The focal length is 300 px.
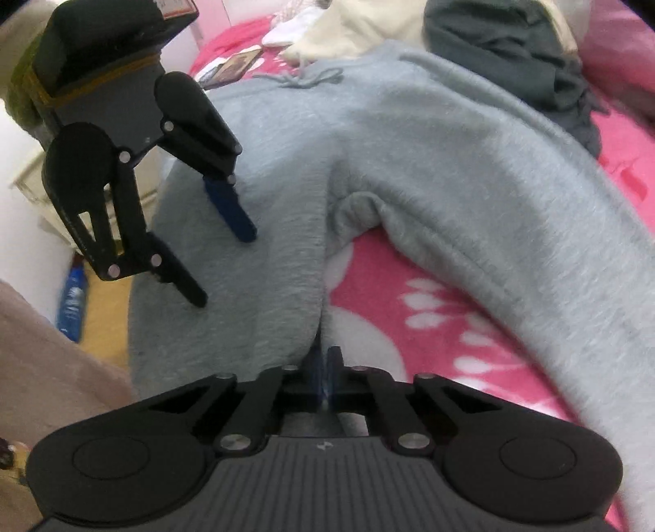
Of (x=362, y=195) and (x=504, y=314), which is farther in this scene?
(x=362, y=195)

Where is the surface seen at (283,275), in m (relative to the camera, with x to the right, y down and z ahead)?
(-0.027, -0.004, 0.175)

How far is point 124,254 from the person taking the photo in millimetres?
146

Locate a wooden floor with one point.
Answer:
(98, 319)

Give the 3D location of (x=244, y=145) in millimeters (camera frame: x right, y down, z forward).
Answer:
(-85, -133, 269)

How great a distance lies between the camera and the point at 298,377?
0.103 meters

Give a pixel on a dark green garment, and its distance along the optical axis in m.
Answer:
[511, 53], 0.227 m

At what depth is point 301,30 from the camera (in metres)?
0.390

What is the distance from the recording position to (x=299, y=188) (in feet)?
0.679

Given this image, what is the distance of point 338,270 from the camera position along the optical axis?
19.4 centimetres

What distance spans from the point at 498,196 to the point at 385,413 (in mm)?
195

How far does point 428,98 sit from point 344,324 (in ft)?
0.824

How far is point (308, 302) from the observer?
0.530 feet

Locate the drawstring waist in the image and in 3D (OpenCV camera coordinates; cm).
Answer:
(303, 77), at (-3.4, -24.9, 31.2)

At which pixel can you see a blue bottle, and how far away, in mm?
[71, 303], 966 mm

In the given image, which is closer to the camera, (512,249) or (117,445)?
(117,445)

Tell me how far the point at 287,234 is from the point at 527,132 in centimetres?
25.4

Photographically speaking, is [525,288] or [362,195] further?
[362,195]

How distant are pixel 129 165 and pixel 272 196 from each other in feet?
0.357

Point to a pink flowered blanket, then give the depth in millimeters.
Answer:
(409,295), 179 millimeters

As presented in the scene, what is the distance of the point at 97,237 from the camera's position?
126 mm

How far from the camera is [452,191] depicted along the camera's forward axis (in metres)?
0.202
